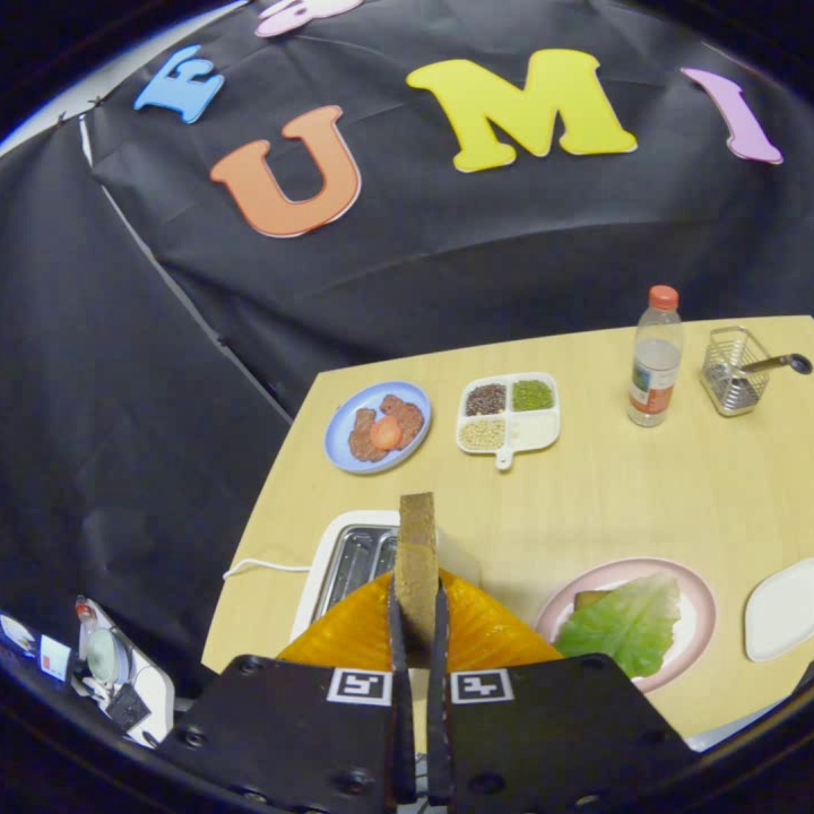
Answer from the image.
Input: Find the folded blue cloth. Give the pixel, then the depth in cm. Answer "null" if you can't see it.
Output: null
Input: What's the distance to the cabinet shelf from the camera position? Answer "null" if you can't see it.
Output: null
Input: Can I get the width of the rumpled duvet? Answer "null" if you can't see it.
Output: null
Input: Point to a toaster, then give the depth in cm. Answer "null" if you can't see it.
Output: (358, 562), 32.1 centimeters
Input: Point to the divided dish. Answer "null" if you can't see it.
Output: (539, 427)
